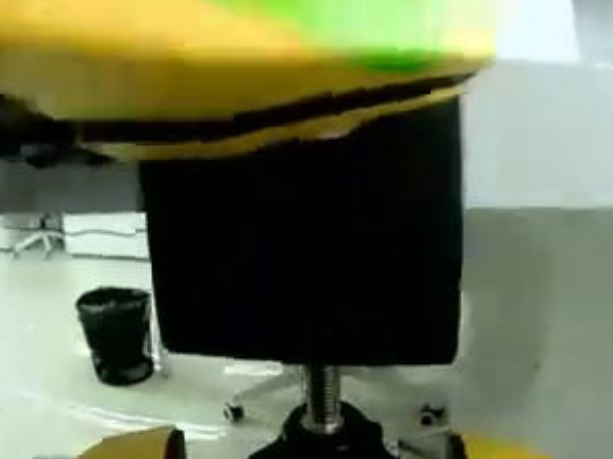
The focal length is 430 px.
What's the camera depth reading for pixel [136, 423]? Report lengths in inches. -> In camera coordinates, pixel [136, 423] has a depth of 42.3 inches.
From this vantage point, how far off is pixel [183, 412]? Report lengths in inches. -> From the look of it, pixel [183, 412] is 45.1 inches from the camera.
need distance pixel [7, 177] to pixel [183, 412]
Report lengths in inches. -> The direct distance between pixel [7, 177] and pixel [183, 412] works out to 48.8 inches.
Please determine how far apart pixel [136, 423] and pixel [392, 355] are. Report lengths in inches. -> The distance from pixel [136, 423] to pixel [392, 355] is 49.1 inches.
